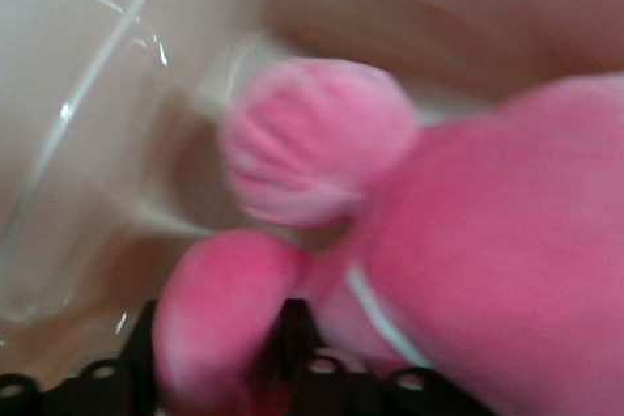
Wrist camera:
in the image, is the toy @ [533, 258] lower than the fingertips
No.
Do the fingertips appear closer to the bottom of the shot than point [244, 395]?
No.
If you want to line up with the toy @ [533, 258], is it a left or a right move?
Right, judging by the image.
